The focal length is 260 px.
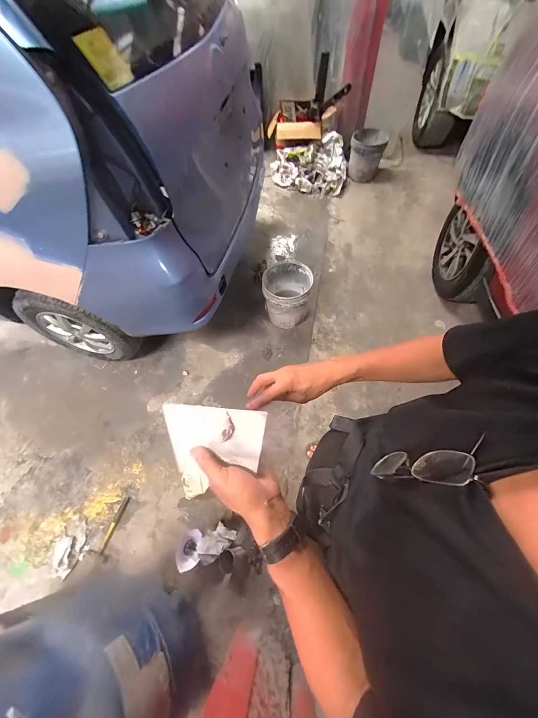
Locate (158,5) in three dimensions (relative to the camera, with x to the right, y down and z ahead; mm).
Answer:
(-435, -1391, 1040)

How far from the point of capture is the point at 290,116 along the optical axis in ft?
6.93

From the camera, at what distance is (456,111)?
70.42 inches

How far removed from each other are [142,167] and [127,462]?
137.9cm

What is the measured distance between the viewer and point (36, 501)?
4.555 feet

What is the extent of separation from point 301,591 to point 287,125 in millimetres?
2896

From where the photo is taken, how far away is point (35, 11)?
1.744 ft

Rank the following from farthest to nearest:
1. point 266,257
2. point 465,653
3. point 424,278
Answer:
1. point 266,257
2. point 424,278
3. point 465,653

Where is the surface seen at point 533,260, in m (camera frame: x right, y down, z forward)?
(0.978, -0.364, 0.977)

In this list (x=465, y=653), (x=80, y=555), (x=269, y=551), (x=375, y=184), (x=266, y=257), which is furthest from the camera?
(x=375, y=184)

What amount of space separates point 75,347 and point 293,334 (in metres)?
1.38

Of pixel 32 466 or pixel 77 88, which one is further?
pixel 32 466

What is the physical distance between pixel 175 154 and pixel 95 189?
472 millimetres

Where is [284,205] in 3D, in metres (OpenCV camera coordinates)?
(0.141, -1.440, 2.481)

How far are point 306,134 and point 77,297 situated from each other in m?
2.27

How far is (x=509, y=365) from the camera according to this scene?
0.831 ft

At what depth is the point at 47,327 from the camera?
1404 mm

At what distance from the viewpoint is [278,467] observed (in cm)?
134.2

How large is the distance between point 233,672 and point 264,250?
219.8cm

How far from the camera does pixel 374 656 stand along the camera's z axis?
23.8 cm

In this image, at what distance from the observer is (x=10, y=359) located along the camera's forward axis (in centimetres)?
177.3

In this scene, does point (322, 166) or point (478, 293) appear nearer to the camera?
point (478, 293)
